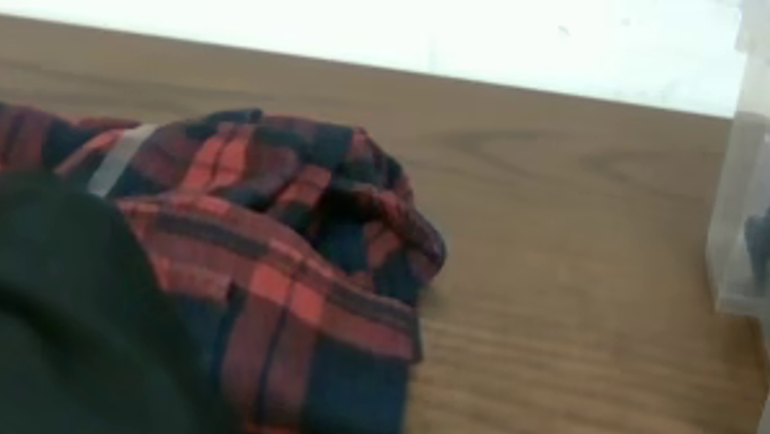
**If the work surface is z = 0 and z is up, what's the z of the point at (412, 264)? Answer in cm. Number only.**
2.4

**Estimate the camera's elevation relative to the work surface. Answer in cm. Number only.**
24.0

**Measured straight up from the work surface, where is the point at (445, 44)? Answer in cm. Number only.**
2.2

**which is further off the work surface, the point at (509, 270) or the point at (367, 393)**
point at (367, 393)

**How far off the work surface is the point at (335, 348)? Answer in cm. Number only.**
3.6

